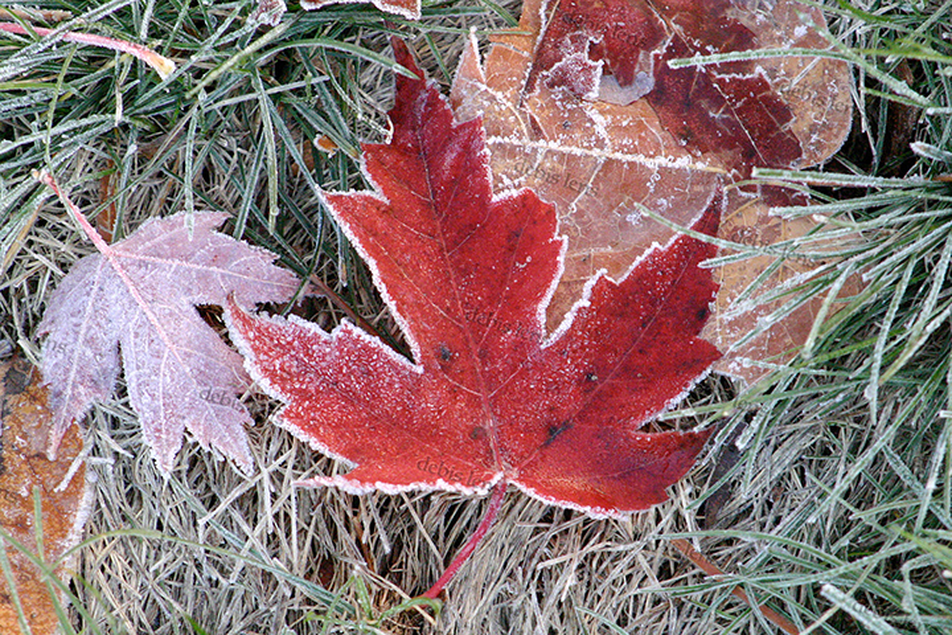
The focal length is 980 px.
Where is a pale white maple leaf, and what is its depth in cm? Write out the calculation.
Pixel: (159, 332)
Edges: (53, 454), (225, 216)
Size in the image = √((225 - 53)² + (454 - 216)²) = 294 px
Real size ≈ 5.5 cm
Distance from the camera = focal length · real size / size in the image = 980 · 5.5 / 294 = 18.3 cm
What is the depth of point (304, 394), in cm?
16.8
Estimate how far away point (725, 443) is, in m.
0.188
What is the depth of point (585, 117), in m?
0.178
